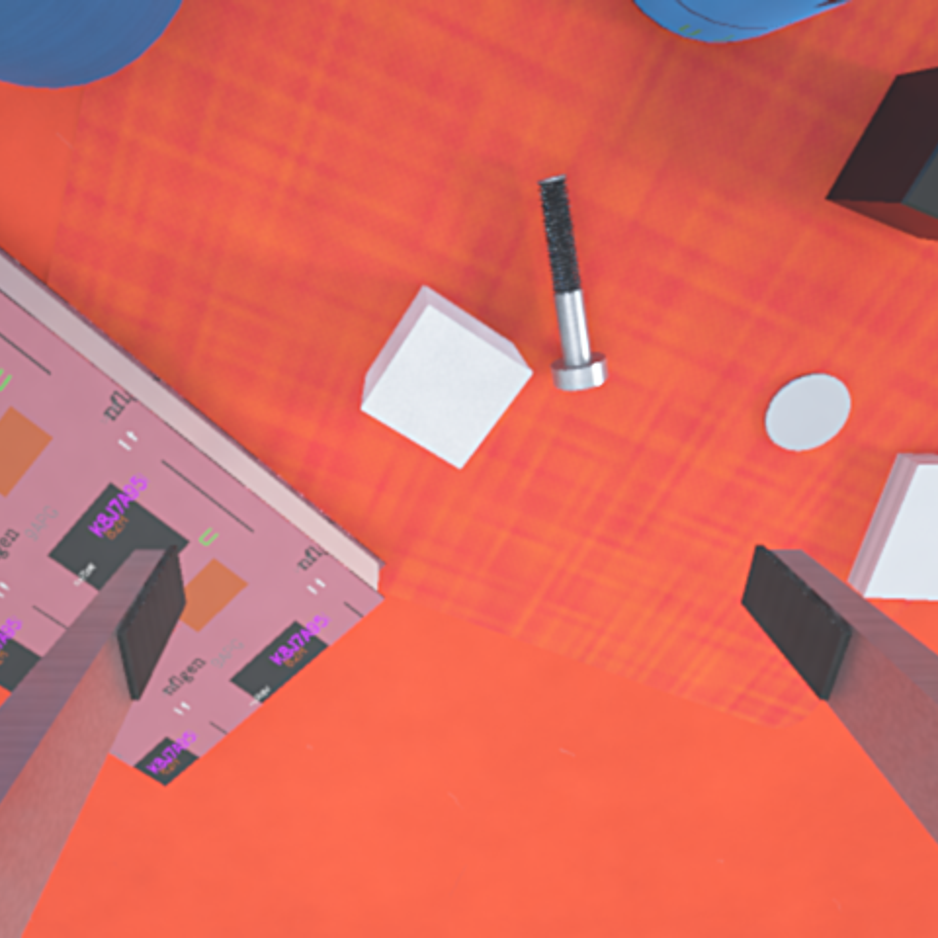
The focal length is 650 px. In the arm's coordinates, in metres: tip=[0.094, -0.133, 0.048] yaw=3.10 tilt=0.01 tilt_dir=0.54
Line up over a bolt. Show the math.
Bolt: at (567, 296)
Where the gripper would land: (435, 403)
Gap right in the image ≈ 0.035 m
Gap up in the image ≈ 0.022 m
Image right, in the arm's axes = (cos(yaw), sin(yaw)) = (cos(3.10), sin(3.10)) = (-0.999, 0.042)
Image up, in the arm's axes = (-sin(yaw), cos(yaw)) = (-0.042, -0.999)
Move = gap right × image right + gap up × image up = 0.035 × (-0.999, 0.042) + 0.022 × (-0.042, -0.999) = (-0.036, -0.021) m
New position = tip + move = (0.094, -0.133) + (-0.036, -0.021) = (0.058, -0.154) m
Distance to move = √((-0.036)² + (-0.021)²) = 0.042 m
Lined up before the move (within 0.02 m)? 0.042 ≥ 0.02, so no
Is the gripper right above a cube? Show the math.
Cube: at (442, 378)
Where the gripper would land: (435, 403)
Gap right in the image ≈ 0.002 m
Gap up in the image ≈ 0.006 m
Image right, in the arm's axes = (cos(yaw), sin(yaw)) = (cos(3.10), sin(3.10)) = (-0.999, 0.042)
Image up, in the arm's axes = (-sin(yaw), cos(yaw)) = (-0.042, -0.999)
Move = gap right × image right + gap up × image up = 0.002 × (-0.999, 0.042) + 0.006 × (-0.042, -0.999) = (-0.002, -0.006) m
New position = tip + move = (0.094, -0.133) + (-0.002, -0.006) = (0.092, -0.139) m
Distance to move = √((-0.002)² + (-0.006)²) = 0.006 m
Lined up (within 0.02 m)? 0.006 < 0.02, so yes
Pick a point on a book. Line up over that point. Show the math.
Book: at (32, 479)
Where the gripper would land: (435, 403)
Gap right in the image ≈ -0.115 m
Gap up in the image ≈ -0.027 m
Image right, in the arm's axes = (cos(yaw), sin(yaw)) = (cos(3.10), sin(3.10)) = (-0.999, 0.042)
Image up, in the arm's axes = (-sin(yaw), cos(yaw)) = (-0.042, -0.999)
Move = gap right × image right + gap up × image up = -0.115 × (-0.999, 0.042) + (-0.027) × (-0.042, -0.999) = (0.116, 0.022) m
New position = tip + move = (0.094, -0.133) + (0.116, 0.022) = (0.210, -0.111) m
Distance to move = √(0.116² + 0.022²) = 0.118 m
Lined up before the move (within 0.02 m)? 0.118 ≥ 0.02, so no
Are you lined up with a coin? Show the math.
Coin: at (806, 411)
Where the gripper would land: (435, 403)
Gap right in the image ≈ 0.113 m
Gap up in the image ≈ -0.013 m
Image right, in the arm's axes = (cos(yaw), sin(yaw)) = (cos(3.10), sin(3.10)) = (-0.999, 0.042)
Image up, in the arm's axes = (-sin(yaw), cos(yaw)) = (-0.042, -0.999)
Move = gap right × image right + gap up × image up = 0.113 × (-0.999, 0.042) + (-0.013) × (-0.042, -0.999) = (-0.112, 0.018) m
New position = tip + move = (0.094, -0.133) + (-0.112, 0.018) = (-0.018, -0.115) m
Distance to move = √((-0.112)² + 0.018²) = 0.113 m
Lined up (within 0.02 m)? 0.113 ≥ 0.02, so no
